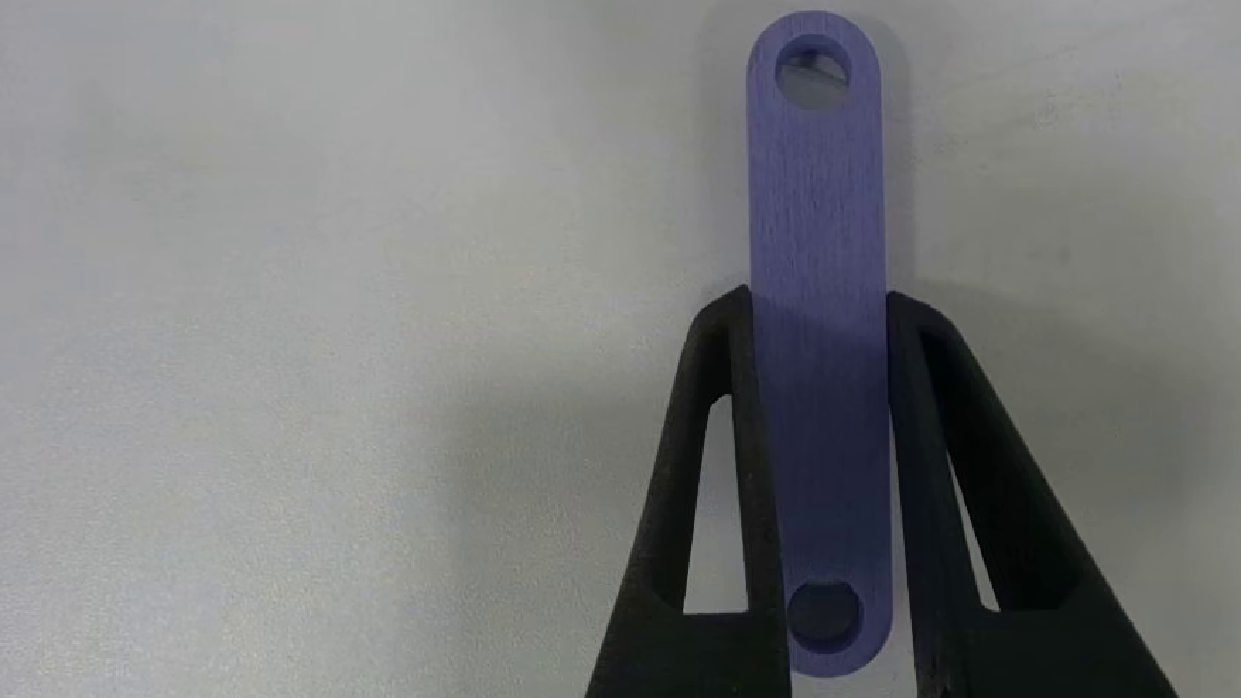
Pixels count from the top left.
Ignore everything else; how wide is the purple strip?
Around 1.6 centimeters
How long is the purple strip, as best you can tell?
Around 8.4 centimeters
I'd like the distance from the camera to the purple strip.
Around 11.4 centimeters
